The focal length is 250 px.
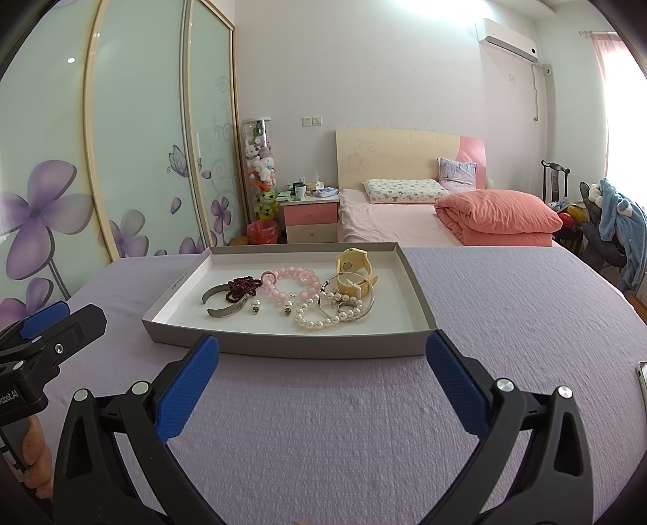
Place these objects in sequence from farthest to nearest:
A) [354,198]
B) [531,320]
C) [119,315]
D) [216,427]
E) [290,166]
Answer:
1. [290,166]
2. [354,198]
3. [119,315]
4. [531,320]
5. [216,427]

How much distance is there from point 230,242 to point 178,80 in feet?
4.229

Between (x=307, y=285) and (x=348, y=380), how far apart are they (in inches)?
6.50

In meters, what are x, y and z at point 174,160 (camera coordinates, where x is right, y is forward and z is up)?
(-0.837, 1.146, 0.578)

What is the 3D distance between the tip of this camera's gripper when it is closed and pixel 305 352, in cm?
10.9

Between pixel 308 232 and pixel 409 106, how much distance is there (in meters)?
1.503

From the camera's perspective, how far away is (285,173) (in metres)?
2.172

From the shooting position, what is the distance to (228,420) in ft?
0.557

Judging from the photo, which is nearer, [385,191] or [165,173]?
[165,173]

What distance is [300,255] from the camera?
0.405 metres

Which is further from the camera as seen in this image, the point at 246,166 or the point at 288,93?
the point at 246,166

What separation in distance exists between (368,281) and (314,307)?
0.247 feet

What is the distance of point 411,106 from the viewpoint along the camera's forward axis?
6.062 ft

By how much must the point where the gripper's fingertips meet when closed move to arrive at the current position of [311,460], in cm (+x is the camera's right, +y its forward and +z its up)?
(-0.9, 1.1, -10.9)

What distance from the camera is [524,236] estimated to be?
1.012m

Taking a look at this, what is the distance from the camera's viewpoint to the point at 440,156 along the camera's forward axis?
1.983m

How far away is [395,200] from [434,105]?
3.706 feet

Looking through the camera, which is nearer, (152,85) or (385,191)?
(152,85)

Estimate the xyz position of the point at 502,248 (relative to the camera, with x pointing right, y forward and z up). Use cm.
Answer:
(38.2, 43.1, 3.0)

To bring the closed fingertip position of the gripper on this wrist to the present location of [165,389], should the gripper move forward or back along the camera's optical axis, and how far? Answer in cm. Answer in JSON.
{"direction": "back", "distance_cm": 6.6}

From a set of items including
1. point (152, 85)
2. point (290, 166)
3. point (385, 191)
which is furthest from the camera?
point (290, 166)

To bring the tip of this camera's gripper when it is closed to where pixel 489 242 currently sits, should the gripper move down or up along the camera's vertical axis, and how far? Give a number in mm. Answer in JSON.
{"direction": "up", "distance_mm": 138}

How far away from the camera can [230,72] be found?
5.391ft

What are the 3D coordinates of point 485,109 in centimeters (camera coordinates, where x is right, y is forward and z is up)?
(163.9, 176.8, 154.6)

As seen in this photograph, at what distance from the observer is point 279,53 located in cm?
164.0

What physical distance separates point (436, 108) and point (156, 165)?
2295 millimetres

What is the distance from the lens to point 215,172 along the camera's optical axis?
1.637 m
